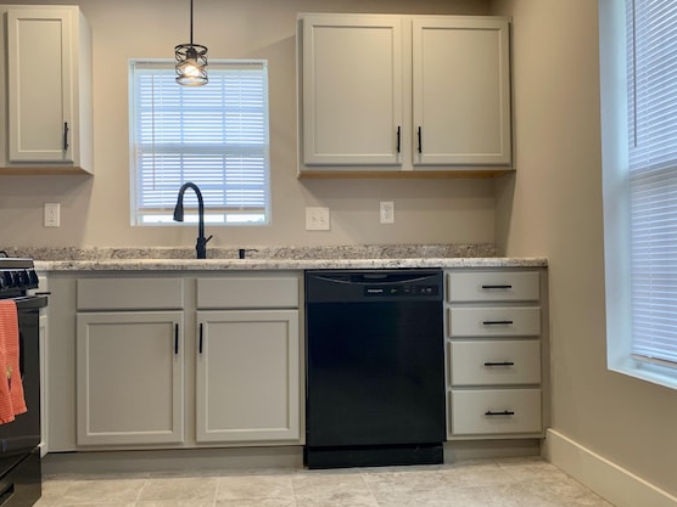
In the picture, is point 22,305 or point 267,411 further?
point 267,411

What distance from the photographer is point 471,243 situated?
10.6 feet

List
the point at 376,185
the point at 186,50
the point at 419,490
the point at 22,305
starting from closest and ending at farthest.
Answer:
the point at 22,305 → the point at 419,490 → the point at 186,50 → the point at 376,185

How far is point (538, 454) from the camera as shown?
2667 millimetres

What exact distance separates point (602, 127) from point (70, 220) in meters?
2.52

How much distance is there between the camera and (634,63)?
6.91 ft

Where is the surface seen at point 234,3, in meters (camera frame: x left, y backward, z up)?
(0.56, -3.09, 1.34)

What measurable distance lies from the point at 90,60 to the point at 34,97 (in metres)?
0.39

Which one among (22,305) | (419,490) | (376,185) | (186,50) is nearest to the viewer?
(22,305)

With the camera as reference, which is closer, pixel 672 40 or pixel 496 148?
pixel 672 40

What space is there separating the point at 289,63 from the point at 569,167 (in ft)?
5.10

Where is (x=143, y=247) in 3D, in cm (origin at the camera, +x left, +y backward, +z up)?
(102, -302, 3)

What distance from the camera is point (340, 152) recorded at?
113 inches

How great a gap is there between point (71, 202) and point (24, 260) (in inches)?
42.0

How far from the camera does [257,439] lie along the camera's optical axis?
246 centimetres

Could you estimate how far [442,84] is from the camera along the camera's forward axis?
2.91 meters

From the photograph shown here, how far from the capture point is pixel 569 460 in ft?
7.95

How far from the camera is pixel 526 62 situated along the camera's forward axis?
281 cm

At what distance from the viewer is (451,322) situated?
2.57 meters

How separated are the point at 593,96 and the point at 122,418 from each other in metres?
2.27

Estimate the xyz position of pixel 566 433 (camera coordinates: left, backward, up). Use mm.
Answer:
(-947, -2468, -749)

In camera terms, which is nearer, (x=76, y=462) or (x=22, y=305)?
(x=22, y=305)

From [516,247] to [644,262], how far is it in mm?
907
